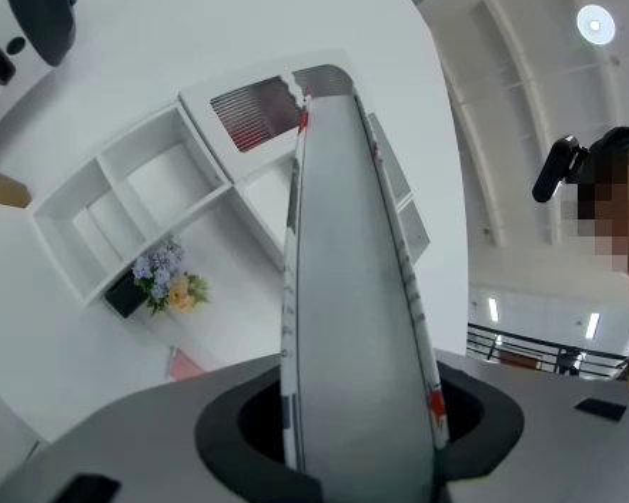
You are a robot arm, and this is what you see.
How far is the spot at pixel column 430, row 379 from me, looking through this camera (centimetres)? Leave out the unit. 6.2
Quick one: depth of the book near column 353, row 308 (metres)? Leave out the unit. 0.077
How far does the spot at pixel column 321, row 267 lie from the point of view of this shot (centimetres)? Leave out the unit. 8.5
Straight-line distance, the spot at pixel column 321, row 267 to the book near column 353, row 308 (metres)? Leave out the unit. 0.020
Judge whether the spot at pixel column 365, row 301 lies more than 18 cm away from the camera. No.
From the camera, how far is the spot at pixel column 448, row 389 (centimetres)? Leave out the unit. 6.1
